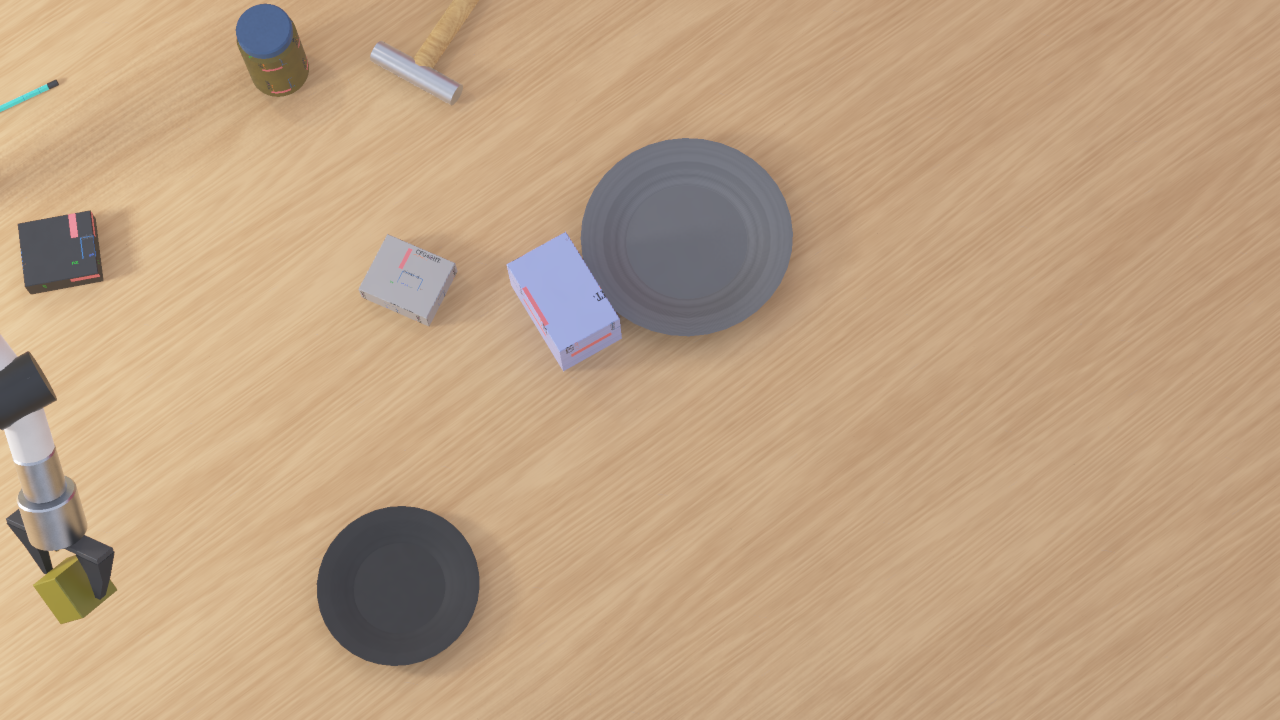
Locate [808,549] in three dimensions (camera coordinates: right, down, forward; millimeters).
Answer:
(182, 204, 2637)

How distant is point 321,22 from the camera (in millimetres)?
2850

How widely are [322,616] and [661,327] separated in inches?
19.09

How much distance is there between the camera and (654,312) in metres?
2.712

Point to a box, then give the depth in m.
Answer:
(564, 301), 2.661 m

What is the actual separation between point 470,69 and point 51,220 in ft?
1.656

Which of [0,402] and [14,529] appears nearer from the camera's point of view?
[0,402]

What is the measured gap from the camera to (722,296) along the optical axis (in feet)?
8.931

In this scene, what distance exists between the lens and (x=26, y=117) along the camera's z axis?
2.822m

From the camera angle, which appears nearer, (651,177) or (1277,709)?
(1277,709)

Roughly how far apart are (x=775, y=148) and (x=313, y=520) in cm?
66.9

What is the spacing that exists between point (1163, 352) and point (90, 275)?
3.919 feet

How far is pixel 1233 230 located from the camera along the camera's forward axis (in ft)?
8.981

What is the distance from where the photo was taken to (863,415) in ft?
8.799

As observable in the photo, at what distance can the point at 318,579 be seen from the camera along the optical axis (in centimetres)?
262.4

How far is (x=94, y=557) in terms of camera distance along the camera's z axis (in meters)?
2.333

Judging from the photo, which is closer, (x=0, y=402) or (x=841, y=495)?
(x=0, y=402)

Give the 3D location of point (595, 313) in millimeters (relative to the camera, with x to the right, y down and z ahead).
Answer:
(-48, -50, 2655)

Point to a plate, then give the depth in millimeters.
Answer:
(398, 585), 2633 millimeters
